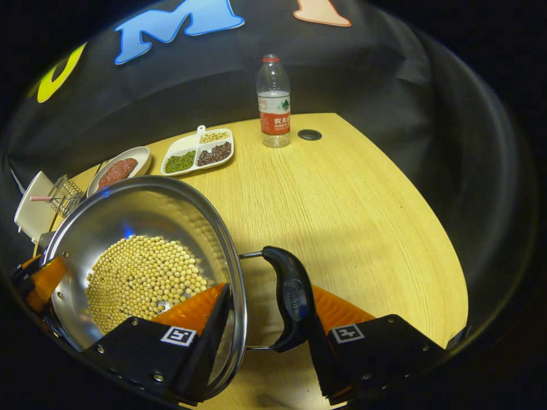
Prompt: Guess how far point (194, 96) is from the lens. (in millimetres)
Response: Roughly 361 mm.

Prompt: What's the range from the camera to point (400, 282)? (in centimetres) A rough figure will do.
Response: Approximately 17 cm.

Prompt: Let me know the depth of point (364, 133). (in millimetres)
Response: Around 515 mm.

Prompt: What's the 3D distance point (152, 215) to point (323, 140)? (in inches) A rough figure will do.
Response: Estimated: 14 in.

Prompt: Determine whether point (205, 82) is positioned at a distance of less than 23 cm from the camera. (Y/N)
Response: N

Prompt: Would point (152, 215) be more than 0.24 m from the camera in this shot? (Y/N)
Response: N

